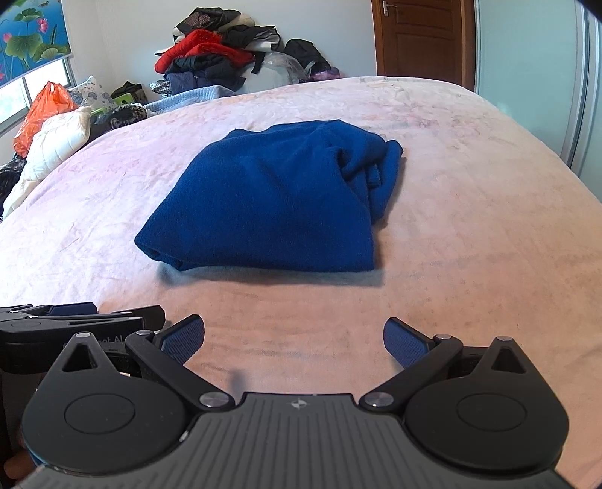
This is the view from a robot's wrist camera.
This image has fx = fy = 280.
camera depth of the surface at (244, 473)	0.04 m
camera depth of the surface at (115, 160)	0.49 m
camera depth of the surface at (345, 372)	0.15 m
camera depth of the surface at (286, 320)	0.19 m
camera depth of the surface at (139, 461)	0.03 m
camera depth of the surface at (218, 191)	0.23 m
